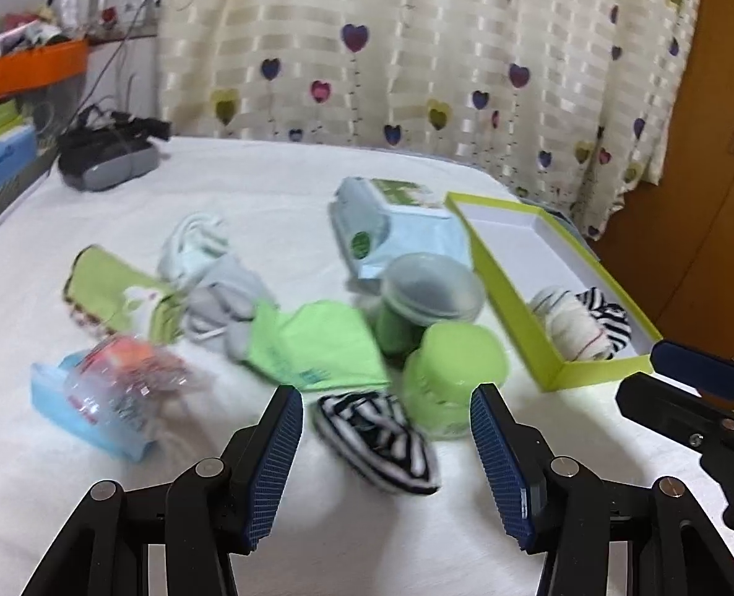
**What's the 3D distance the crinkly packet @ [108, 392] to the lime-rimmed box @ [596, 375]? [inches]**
13.1 in.

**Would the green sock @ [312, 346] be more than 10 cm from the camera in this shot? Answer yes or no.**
Yes.

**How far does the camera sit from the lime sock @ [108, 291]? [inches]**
8.3 in.

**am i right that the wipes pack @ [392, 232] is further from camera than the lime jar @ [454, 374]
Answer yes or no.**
Yes.

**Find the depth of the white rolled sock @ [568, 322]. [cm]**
26.7 cm.

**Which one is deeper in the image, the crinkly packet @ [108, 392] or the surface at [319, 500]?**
The surface at [319, 500].

